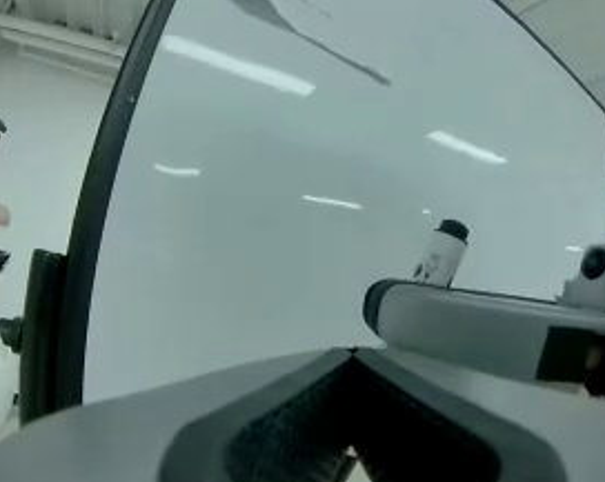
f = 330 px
Give me the depth of point 559,225. Measure in centimetres. Tell me briefly. -> Approximately 46.6cm.
Give me the depth of point 479,189. Measure in centimetres. Tell me briefly. -> Approximately 36.7cm.
Give me the depth of point 459,156. Measure in centimetres. Tell me briefly. -> Approximately 35.5cm.
Give me the depth of point 288,38. Measure in centimetres. Tell me briefly. -> Approximately 26.2cm.
Give me the depth of point 112,378. Measure in centimetres. Tell me briefly. -> Approximately 19.3cm.
Give me the depth of point 312,216. Measure in centimetres. Tell me briefly. -> Approximately 26.4cm.
Less than 100cm from the camera: is that where point 530,118 is? -> Yes
How far is point 112,378 from point 559,225 in centimetres? Answer in a sentence. -> I get 61.7cm.
